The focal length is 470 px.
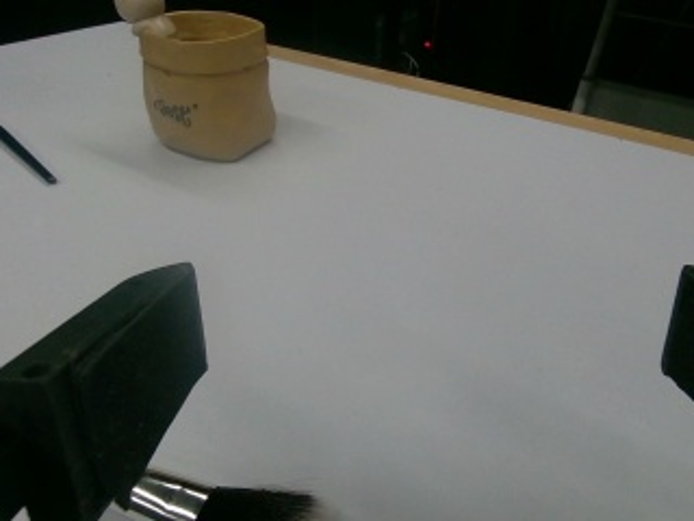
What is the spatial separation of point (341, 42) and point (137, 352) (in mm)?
1619

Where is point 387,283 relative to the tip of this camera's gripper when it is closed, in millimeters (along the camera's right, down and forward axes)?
(1, 5, 116)

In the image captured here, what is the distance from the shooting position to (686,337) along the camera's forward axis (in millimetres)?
79

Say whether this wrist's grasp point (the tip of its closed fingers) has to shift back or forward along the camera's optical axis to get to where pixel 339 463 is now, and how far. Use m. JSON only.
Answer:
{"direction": "forward", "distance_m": 0.046}

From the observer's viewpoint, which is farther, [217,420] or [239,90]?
[239,90]

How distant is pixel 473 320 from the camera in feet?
0.678

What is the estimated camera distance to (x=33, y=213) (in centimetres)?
27.6

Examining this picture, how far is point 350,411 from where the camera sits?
173 millimetres

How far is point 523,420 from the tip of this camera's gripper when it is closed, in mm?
88

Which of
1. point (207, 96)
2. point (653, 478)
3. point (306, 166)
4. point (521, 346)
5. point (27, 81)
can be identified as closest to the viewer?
point (653, 478)

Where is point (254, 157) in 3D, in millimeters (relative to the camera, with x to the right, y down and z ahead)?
(-62, -70, 329)

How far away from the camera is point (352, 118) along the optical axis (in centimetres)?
38.2

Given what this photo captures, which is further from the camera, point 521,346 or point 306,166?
point 306,166

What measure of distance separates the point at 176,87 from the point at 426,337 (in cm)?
21.5

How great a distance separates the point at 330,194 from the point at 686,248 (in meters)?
0.207

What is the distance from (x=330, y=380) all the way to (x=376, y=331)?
32 millimetres

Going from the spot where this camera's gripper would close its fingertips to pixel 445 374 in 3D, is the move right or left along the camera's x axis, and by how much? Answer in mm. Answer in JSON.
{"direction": "right", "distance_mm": 20}

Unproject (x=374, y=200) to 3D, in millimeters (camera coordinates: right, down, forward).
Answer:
(17, -36, 285)

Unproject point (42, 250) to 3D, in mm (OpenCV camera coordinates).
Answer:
(-152, -5, 249)

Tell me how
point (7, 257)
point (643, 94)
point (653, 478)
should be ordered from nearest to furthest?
1. point (653, 478)
2. point (7, 257)
3. point (643, 94)

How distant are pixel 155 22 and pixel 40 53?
0.997 ft

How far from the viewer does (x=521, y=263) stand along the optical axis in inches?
9.32

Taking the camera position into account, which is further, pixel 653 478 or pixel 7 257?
pixel 7 257

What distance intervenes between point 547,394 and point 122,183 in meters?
0.268

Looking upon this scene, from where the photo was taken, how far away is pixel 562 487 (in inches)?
5.79

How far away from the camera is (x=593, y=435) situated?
6.33 inches

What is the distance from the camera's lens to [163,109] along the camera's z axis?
31.0 cm
